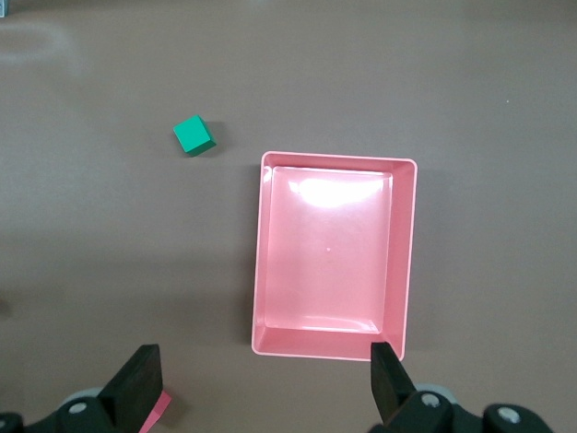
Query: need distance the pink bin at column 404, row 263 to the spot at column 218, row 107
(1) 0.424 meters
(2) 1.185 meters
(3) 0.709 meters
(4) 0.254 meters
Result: (1) 0.424 meters
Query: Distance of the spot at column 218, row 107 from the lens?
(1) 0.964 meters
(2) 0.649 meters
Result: (2) 0.649 meters
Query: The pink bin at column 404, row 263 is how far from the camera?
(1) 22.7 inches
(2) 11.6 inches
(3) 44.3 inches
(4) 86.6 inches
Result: (1) 22.7 inches
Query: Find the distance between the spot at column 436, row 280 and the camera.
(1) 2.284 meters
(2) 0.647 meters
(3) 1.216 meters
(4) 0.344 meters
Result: (2) 0.647 meters
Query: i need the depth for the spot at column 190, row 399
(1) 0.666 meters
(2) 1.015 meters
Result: (1) 0.666 meters
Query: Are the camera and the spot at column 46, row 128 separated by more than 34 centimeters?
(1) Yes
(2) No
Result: (1) Yes
